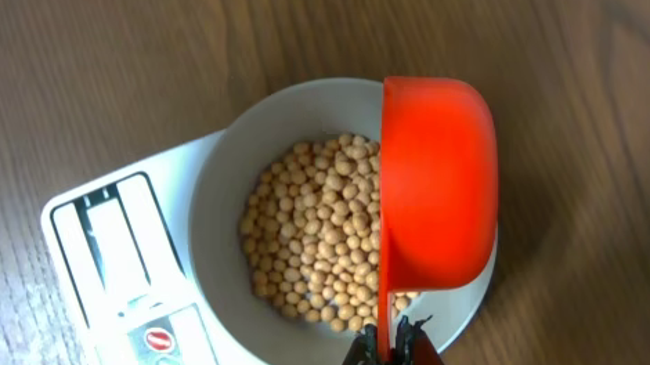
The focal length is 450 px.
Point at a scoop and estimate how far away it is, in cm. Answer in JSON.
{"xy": [439, 161], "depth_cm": 10.5}
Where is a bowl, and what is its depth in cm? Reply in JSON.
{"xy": [324, 108], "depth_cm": 19.4}
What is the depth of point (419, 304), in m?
0.207
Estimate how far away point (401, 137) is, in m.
0.105
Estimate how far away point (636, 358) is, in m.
0.262
